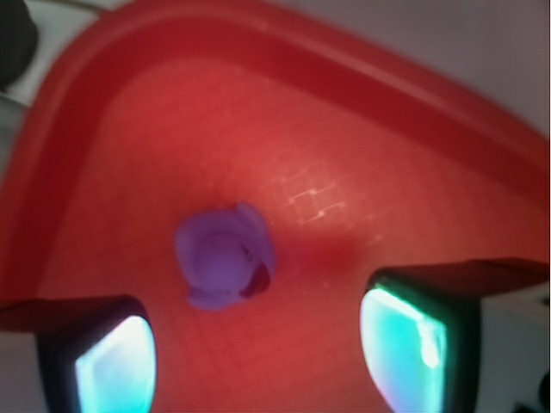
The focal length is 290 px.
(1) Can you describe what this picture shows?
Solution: A slightly blurry view from above of a small purple object lying in a red tray, with two gripper fingers with shiny, glowing pads reaching in from the bottom.
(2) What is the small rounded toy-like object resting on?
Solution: It is resting on the floor of a red tray.
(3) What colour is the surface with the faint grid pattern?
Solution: Red
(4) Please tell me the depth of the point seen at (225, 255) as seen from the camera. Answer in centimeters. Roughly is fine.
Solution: 10 centimetres
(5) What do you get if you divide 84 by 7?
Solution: Dividing 84 by 7 gives 12.
